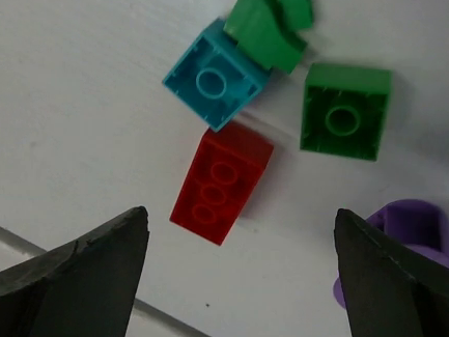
Is the gripper positioned left of the teal brick located at 215,86? Answer yes or no. -> no
To put the red brick located at 223,184 at the teal brick located at 215,86, which way in the frame must it move? Answer with up or down. -> up
